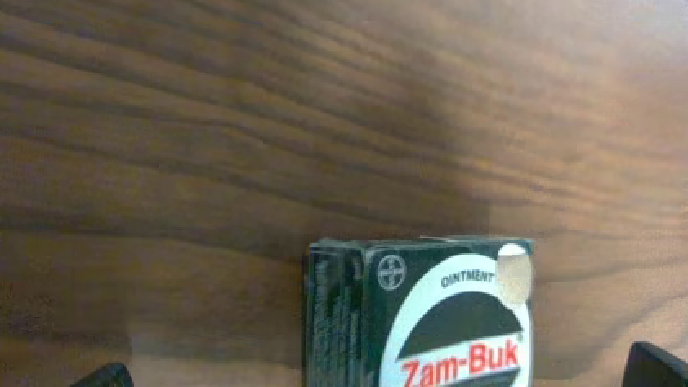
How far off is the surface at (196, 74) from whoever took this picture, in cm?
11.8
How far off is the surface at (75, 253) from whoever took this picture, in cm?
10.3
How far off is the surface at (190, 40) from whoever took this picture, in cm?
11.7
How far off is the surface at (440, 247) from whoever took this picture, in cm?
12.4
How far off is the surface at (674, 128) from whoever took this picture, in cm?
26.1
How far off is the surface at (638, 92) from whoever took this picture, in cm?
23.8
